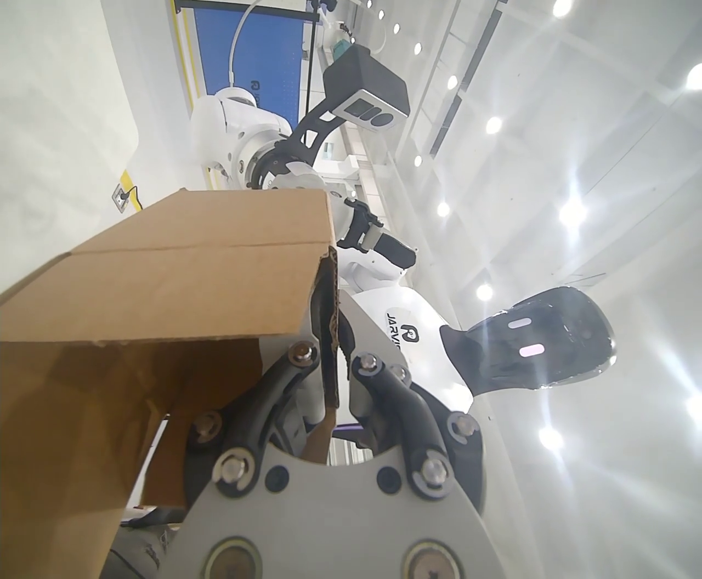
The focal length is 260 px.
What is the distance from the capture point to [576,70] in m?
2.76

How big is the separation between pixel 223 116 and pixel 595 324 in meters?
0.59

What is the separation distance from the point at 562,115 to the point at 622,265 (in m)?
1.94

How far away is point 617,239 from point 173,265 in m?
4.14

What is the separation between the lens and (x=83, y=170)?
385 mm

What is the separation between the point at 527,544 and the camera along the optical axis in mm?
3212

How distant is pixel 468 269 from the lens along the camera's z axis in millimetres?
4339

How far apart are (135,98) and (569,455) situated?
5277 millimetres

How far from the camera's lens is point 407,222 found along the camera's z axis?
5.53 m

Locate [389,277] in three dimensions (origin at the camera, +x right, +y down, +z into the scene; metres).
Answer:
(0.123, -0.037, 0.600)

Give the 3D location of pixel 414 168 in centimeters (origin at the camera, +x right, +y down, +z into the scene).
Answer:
(164.6, -261.8, 541.6)

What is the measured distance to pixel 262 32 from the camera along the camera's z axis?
2.12 metres

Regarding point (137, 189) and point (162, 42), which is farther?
point (162, 42)

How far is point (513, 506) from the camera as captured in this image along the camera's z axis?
349.8 cm

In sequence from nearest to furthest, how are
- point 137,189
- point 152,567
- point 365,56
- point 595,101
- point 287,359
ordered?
point 287,359, point 365,56, point 152,567, point 137,189, point 595,101

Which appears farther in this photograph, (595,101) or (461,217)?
(461,217)

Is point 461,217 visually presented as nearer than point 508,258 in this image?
No

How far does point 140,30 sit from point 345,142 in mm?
5625

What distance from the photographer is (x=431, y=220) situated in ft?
16.56

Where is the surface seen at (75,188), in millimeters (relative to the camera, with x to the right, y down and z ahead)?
(-394, -159, 370)

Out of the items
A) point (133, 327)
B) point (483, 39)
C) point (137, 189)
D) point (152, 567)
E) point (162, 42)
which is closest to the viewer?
point (133, 327)

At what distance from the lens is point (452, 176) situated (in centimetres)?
463.3

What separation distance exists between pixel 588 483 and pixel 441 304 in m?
3.01
